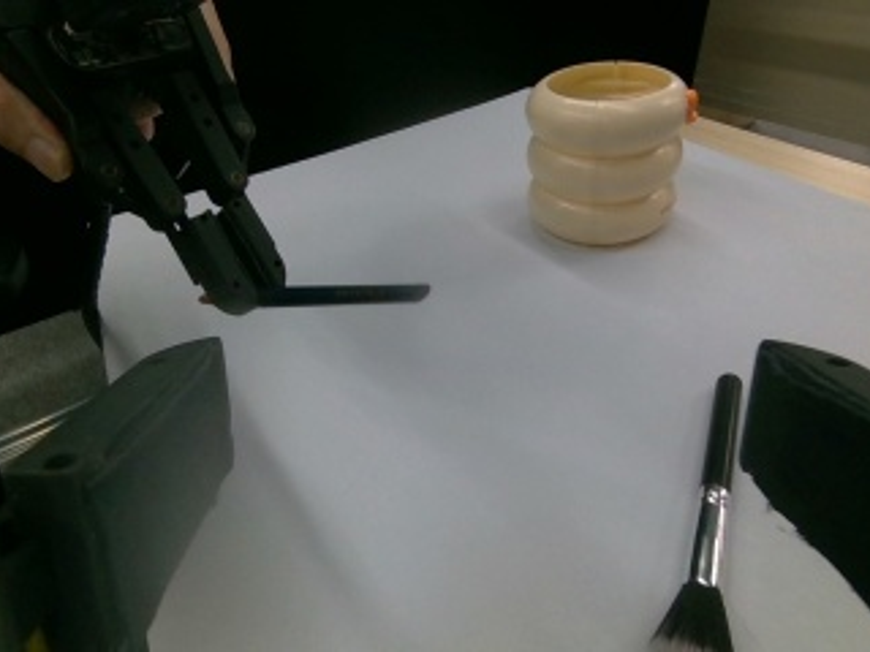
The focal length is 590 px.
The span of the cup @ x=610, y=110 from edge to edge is 9.7 cm.
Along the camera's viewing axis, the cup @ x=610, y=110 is 34.7 cm out.
